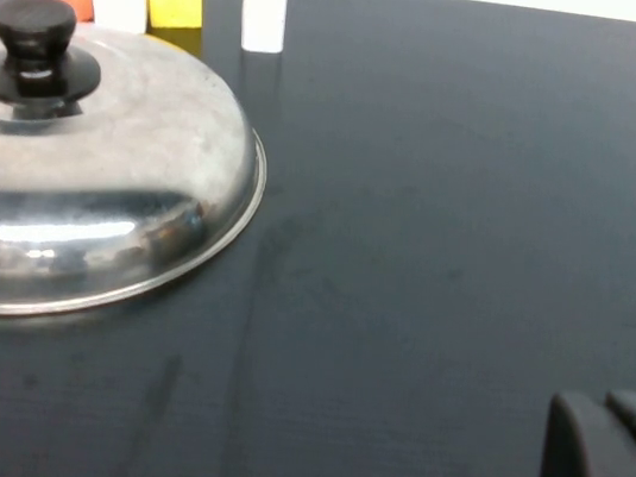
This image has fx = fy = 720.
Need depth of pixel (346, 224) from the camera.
36 cm

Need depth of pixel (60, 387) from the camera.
26 cm

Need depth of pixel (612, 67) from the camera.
54 cm

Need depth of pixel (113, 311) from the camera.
30 cm

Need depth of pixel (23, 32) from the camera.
31 cm

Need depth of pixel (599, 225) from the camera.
39 cm

